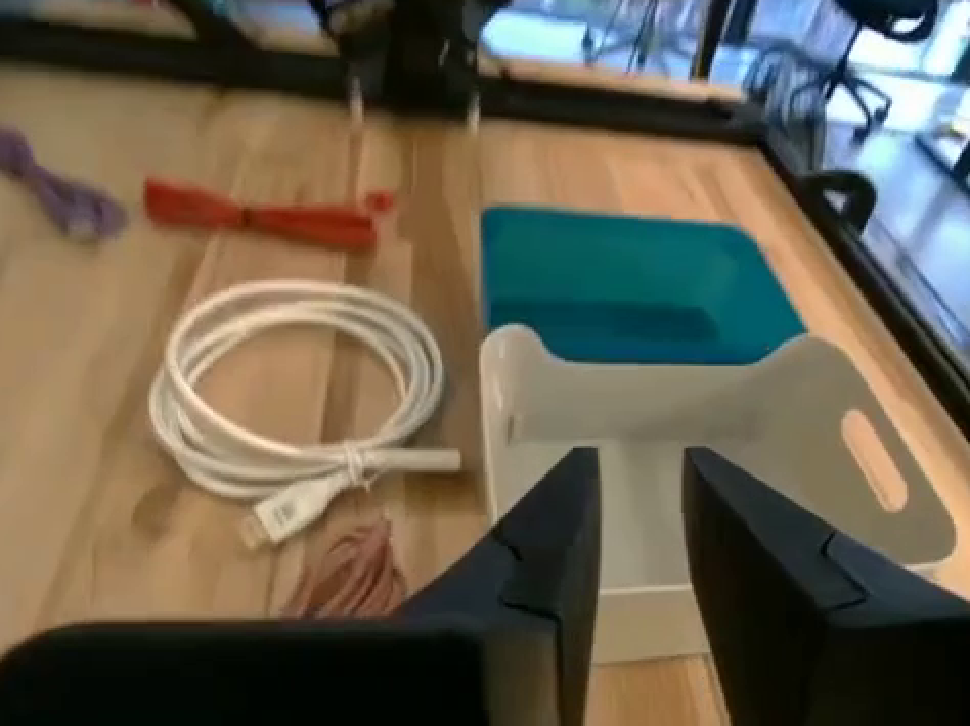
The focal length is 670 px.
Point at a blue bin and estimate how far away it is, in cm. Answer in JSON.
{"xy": [639, 289], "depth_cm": 47.1}
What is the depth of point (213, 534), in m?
0.29
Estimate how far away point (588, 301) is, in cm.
46.7
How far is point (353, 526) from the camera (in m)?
0.31
